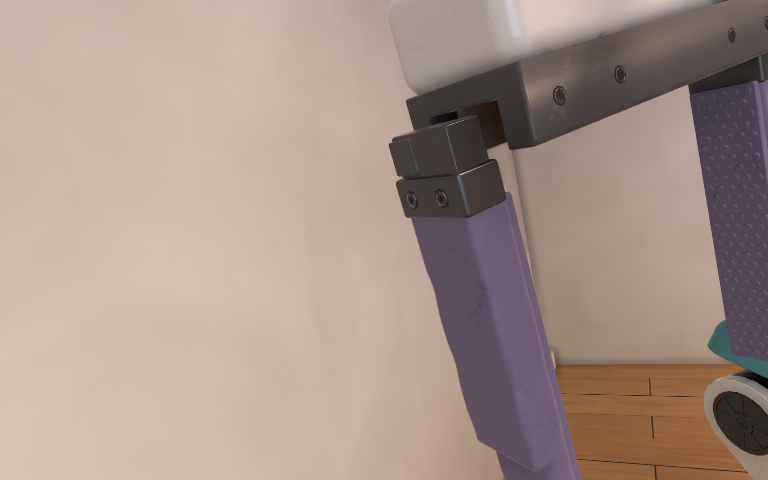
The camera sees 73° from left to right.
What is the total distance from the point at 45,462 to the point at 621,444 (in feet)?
5.922

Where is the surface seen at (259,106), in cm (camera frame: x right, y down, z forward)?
(-18.2, -19.5, 76.5)

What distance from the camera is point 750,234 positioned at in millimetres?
214

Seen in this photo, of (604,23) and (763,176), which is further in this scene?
(763,176)

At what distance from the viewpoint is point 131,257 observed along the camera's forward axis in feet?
1.804

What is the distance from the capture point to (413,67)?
147mm

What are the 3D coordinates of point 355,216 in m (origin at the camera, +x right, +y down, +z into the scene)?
(-0.054, -0.044, 0.983)

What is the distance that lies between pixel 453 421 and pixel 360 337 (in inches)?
19.86

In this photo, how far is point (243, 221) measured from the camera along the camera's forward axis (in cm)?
70.8

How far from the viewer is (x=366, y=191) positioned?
3.387 ft

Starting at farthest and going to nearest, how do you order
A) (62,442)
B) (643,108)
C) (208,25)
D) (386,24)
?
1. (643,108)
2. (386,24)
3. (208,25)
4. (62,442)

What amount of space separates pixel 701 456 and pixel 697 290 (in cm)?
70.3

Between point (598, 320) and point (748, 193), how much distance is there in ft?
7.410

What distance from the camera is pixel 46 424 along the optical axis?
45.7cm

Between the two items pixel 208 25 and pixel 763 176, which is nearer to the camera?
pixel 763 176

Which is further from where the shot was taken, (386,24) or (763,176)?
(386,24)

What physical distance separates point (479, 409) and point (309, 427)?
0.691 m

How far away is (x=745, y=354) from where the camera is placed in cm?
23.4

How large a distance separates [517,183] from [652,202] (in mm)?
534

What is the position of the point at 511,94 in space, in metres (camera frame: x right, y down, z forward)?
(0.030, -0.034, 0.122)

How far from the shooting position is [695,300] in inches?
83.04

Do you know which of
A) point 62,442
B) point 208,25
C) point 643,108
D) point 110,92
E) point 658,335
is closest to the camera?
point 62,442

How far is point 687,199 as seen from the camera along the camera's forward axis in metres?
2.027
